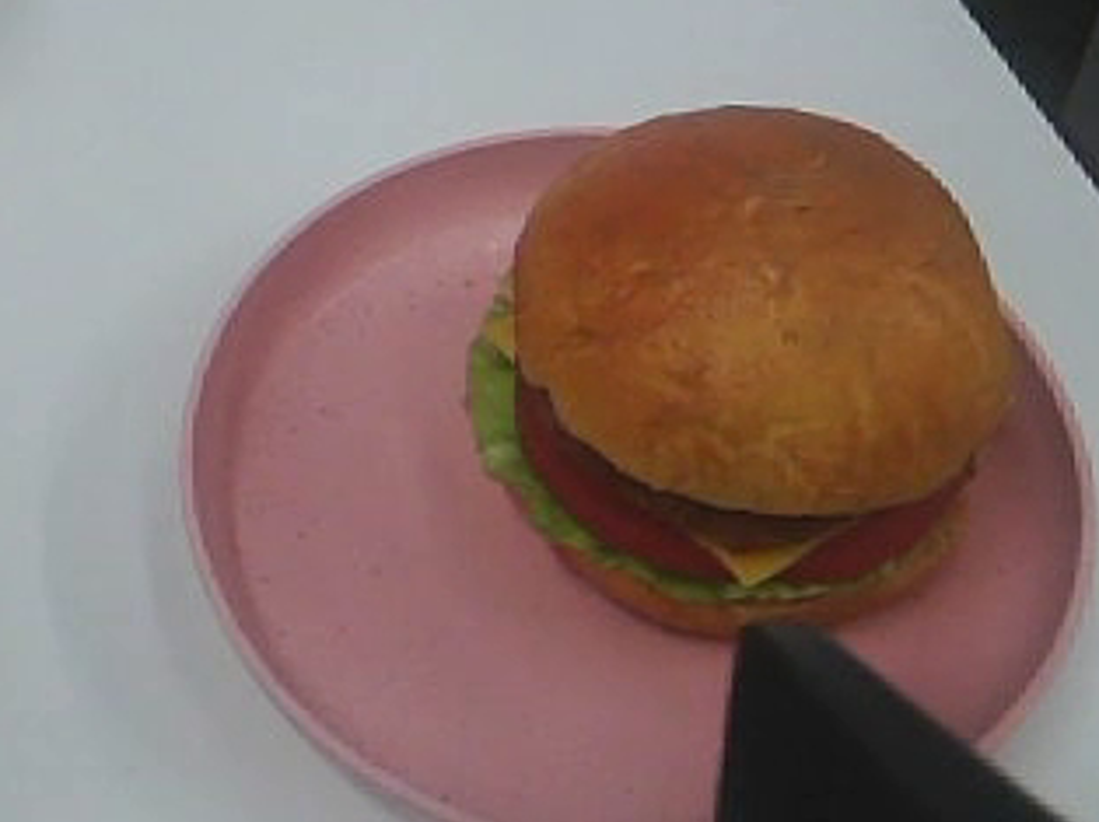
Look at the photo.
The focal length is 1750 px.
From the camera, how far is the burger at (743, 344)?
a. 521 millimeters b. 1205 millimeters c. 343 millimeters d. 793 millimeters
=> c
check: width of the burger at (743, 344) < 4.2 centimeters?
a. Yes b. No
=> b
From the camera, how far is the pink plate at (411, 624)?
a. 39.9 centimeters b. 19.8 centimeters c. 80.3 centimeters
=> a
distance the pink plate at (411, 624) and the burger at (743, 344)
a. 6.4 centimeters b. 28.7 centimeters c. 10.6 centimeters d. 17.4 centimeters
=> c
